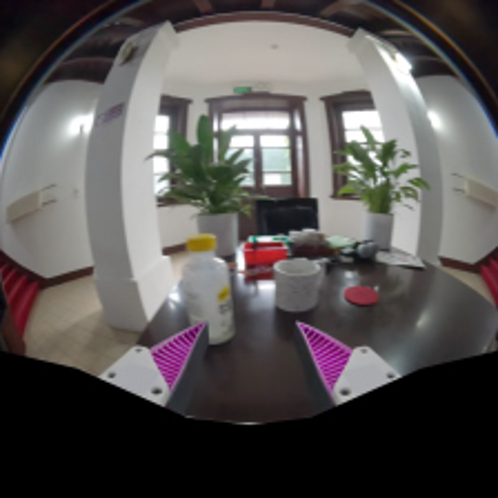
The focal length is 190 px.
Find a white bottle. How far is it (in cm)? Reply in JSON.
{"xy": [210, 292], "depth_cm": 25.4}
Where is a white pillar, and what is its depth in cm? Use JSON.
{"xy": [134, 178], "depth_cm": 114.4}
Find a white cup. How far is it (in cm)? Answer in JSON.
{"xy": [296, 283], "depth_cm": 34.3}
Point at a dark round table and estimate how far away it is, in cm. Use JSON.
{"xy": [267, 356], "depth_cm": 24.9}
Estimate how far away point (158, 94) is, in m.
1.166
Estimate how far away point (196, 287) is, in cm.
25.2
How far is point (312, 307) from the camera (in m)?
0.366
